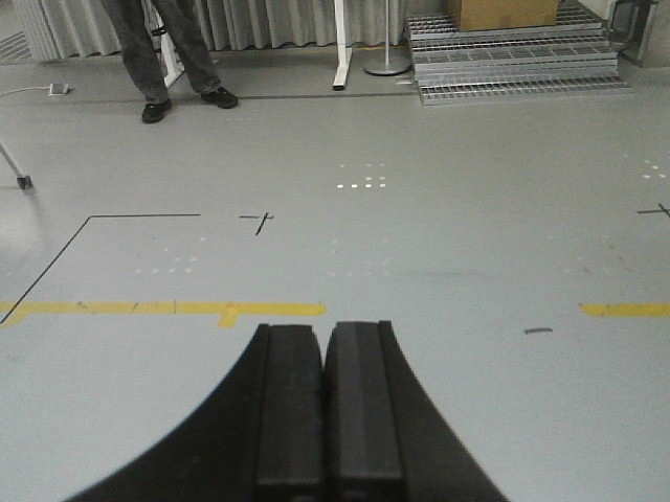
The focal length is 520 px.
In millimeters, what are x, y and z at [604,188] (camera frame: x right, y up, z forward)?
(955, 130, 1762)

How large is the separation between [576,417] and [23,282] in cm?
153.8

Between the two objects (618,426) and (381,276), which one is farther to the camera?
(381,276)

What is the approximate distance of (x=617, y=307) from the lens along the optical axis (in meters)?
1.309

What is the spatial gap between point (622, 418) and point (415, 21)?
249.8 centimetres

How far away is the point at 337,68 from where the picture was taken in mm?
3035

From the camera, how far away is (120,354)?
4.315 feet

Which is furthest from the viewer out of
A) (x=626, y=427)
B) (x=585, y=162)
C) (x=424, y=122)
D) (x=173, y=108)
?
(x=173, y=108)

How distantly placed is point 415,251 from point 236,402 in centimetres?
146.9

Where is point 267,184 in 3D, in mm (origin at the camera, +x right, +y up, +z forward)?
(-210, 163, 1969)

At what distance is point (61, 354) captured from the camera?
4.368ft

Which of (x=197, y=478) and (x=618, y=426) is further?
(x=618, y=426)

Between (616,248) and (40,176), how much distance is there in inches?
84.90

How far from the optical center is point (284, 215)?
1.783 meters

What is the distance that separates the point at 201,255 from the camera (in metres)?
1.628

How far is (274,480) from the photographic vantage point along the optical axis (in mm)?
99

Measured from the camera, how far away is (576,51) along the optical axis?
2549 millimetres

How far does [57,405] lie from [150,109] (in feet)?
5.658

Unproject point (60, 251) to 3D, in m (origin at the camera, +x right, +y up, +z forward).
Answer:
(-0.863, -0.081, 1.713)

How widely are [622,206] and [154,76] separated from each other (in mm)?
2114

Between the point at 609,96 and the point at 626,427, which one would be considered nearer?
the point at 626,427

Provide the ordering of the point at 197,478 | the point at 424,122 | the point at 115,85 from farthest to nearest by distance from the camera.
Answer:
1. the point at 115,85
2. the point at 424,122
3. the point at 197,478

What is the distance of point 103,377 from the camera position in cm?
125.6
